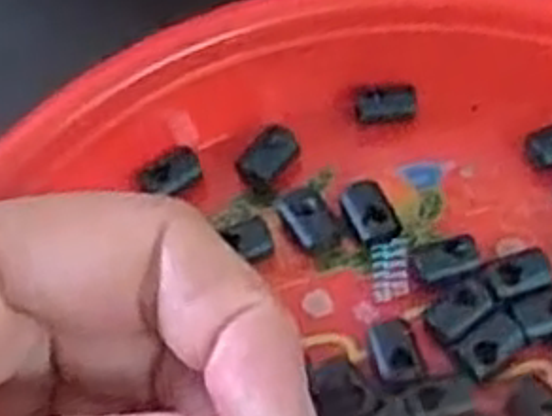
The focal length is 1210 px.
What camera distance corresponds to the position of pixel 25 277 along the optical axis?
18.2 cm

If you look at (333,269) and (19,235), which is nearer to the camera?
(19,235)

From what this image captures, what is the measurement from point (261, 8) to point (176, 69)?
0.025 meters

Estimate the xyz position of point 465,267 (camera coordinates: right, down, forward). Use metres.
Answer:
(0.043, 0.014, 0.273)

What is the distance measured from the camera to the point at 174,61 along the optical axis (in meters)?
0.283

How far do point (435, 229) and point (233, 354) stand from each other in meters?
0.114

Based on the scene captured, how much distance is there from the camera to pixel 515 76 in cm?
29.5

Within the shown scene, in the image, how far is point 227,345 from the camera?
178 millimetres

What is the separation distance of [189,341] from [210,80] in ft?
0.391

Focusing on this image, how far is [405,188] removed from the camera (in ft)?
0.952

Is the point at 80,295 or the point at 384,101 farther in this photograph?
the point at 384,101

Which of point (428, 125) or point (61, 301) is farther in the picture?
point (428, 125)

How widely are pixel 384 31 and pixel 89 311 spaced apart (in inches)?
5.22

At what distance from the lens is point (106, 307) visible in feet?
0.612

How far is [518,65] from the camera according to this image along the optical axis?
29.4cm

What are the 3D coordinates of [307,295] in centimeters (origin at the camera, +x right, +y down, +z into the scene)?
(0.7, 2.0, 27.6)

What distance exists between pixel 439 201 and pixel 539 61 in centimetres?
4.3

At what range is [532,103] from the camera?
29.6cm

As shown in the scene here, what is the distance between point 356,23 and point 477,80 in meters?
0.034

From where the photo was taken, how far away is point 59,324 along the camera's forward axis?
18.8cm

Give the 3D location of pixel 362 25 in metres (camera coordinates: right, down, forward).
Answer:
(0.021, -0.044, 0.291)
